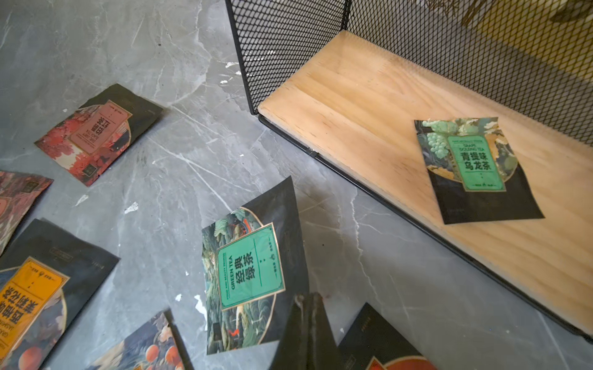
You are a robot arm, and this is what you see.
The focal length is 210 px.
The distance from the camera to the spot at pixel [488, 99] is 8.4 in.
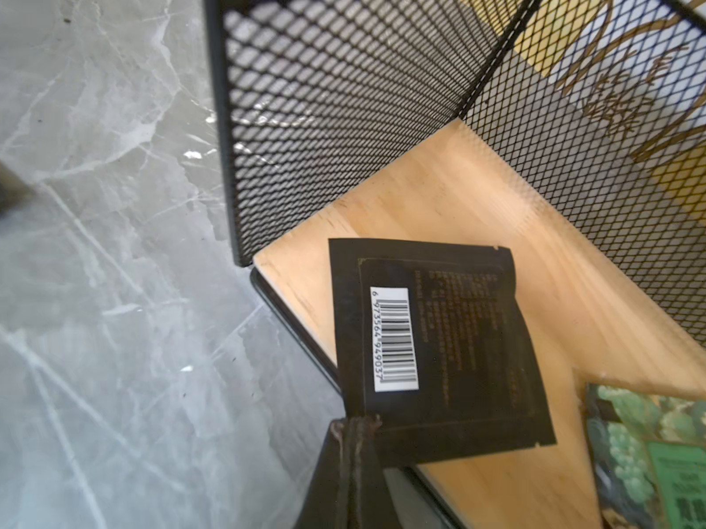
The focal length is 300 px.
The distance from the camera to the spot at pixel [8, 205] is 4.4 in.
